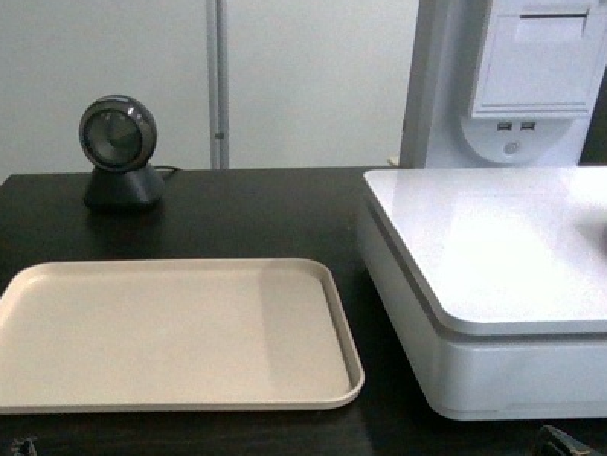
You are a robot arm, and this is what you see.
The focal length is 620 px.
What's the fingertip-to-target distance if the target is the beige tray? 415 mm
